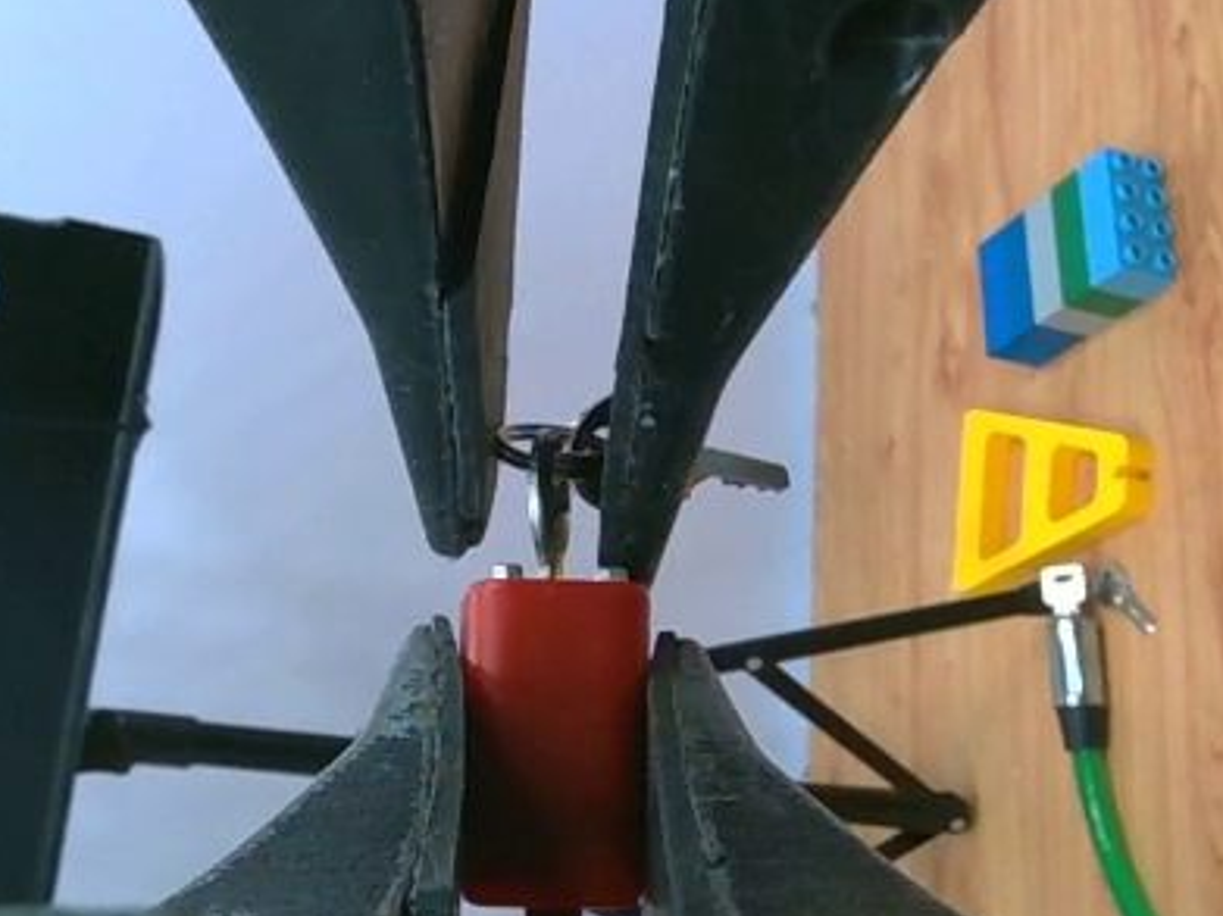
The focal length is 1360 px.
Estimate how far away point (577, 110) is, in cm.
91.6
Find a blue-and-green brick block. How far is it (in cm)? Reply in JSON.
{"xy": [1080, 257], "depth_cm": 61.5}
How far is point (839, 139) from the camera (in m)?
0.10
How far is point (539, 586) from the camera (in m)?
0.13
